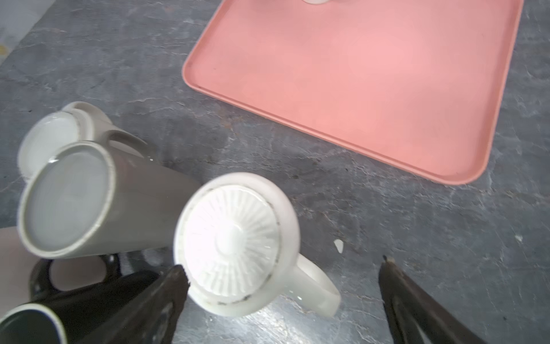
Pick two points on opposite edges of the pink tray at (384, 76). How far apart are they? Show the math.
Physical span ~ 38.2 cm
Opposite edges: (205, 29), (501, 95)
Span in pixels = sqrt((501 - 205)**2 + (95 - 29)**2) = 303 px
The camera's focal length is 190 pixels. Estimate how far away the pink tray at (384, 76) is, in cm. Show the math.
Depth = focal length * physical span / span in pixels = 190 * 38.2 / 303 = 24.0 cm
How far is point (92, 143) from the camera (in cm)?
13.9
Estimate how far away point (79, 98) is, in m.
0.316
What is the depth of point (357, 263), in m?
0.195
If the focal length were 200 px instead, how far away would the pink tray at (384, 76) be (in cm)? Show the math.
Depth = focal length * physical span / span in pixels = 200 * 38.2 / 303 = 25.2 cm
